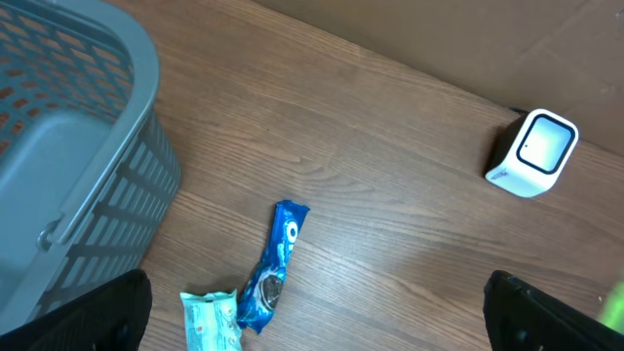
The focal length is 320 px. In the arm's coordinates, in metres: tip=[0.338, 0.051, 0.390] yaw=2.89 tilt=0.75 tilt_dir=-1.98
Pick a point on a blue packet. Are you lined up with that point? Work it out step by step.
Blue packet: at (260, 295)
Going straight down, the gripper lands at: (274, 273)
Error right in the picture ≈ -0.016 m
Error up in the picture ≈ -0.030 m
Picture right, in the arm's axes = (cos(yaw), sin(yaw)) = (cos(2.89), sin(2.89)) = (-0.969, 0.249)
Picture up, in the arm's axes = (-sin(yaw), cos(yaw)) = (-0.249, -0.969)
Move = error right * picture right + error up * picture up = -0.016 * (-0.969, 0.249) + (-0.030) * (-0.249, -0.969) = (0.023, 0.025) m
Goal = tip + move = (0.338, 0.051) + (0.023, 0.025) = (0.361, 0.076) m
Length of the move = sqrt(0.023^2 + 0.025^2) = 0.034 m
Lined up (within 0.02 m)? 0.034 >= 0.02, so no
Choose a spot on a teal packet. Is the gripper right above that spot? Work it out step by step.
Teal packet: at (213, 330)
Going straight down, the gripper lands at: (274, 273)
Error right in the picture ≈ -0.075 m
Error up in the picture ≈ -0.072 m
Picture right, in the arm's axes = (cos(yaw), sin(yaw)) = (cos(2.89), sin(2.89)) = (-0.969, 0.249)
Picture up, in the arm's axes = (-sin(yaw), cos(yaw)) = (-0.249, -0.969)
Move = error right * picture right + error up * picture up = -0.075 * (-0.969, 0.249) + (-0.072) * (-0.249, -0.969) = (0.091, 0.051) m
Goal = tip + move = (0.338, 0.051) + (0.091, 0.051) = (0.429, 0.102) m
Length of the move = sqrt(0.091^2 + 0.051^2) = 0.104 m
Lined up (within 0.02 m)? 0.104 >= 0.02, so no
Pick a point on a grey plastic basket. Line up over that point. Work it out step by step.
Grey plastic basket: at (90, 167)
Going straight down, the gripper lands at: (274, 273)
Error right in the picture ≈ -0.136 m
Error up in the picture ≈ 0.070 m
Picture right, in the arm's axes = (cos(yaw), sin(yaw)) = (cos(2.89), sin(2.89)) = (-0.969, 0.249)
Picture up, in the arm's axes = (-sin(yaw), cos(yaw)) = (-0.249, -0.969)
Move = error right * picture right + error up * picture up = -0.136 * (-0.969, 0.249) + 0.070 * (-0.249, -0.969) = (0.114, -0.102) m
Goal = tip + move = (0.338, 0.051) + (0.114, -0.102) = (0.452, -0.051) m
Length of the move = sqrt(0.114^2 + (-0.102)^2) = 0.153 m
Lined up before moving (within 0.02 m)? 0.153 >= 0.02, so no
